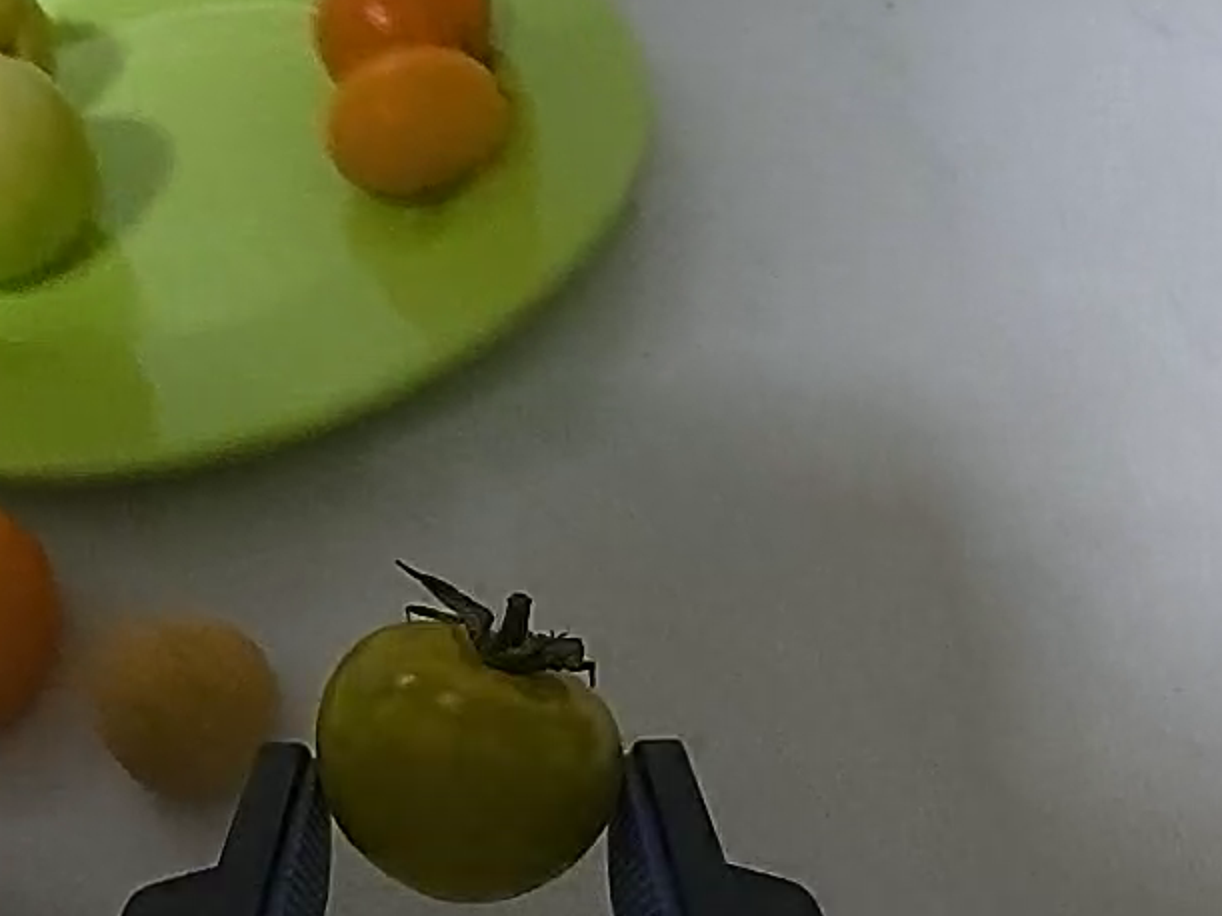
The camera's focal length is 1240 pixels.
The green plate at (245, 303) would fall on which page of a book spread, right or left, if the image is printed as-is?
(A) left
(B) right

A

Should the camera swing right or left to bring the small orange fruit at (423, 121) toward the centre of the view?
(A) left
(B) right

A

